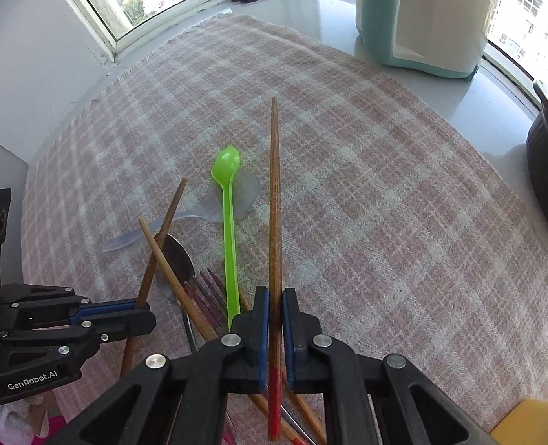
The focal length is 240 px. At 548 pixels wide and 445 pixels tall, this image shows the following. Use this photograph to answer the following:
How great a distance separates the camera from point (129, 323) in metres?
0.123

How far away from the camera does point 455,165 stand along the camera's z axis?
0.153m

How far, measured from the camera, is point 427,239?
14.0 cm

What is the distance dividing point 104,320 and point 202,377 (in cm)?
9.9

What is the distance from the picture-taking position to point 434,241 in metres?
0.139

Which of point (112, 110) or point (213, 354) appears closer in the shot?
point (213, 354)

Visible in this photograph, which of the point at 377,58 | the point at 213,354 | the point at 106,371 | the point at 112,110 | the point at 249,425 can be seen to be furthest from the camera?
the point at 112,110

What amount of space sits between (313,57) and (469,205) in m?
0.212

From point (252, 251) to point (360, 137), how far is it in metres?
0.121

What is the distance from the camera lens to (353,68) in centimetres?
20.5

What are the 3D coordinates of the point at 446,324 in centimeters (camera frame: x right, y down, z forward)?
(11.5, 6.6, 11.9)

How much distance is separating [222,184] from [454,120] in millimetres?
221

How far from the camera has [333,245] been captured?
15.1cm

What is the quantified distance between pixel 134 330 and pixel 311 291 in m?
0.118

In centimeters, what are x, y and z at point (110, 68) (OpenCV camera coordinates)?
(-33.4, -32.1, 33.4)

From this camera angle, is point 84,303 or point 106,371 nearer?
point 84,303

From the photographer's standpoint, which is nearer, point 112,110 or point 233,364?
point 233,364

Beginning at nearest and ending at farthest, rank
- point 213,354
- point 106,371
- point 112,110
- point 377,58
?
point 213,354, point 106,371, point 377,58, point 112,110

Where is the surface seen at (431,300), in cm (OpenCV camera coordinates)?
(10.3, 5.0, 12.7)

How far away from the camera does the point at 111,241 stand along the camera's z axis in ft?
0.601

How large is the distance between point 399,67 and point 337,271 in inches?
9.08

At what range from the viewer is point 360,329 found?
0.131m

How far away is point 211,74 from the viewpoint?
237 mm
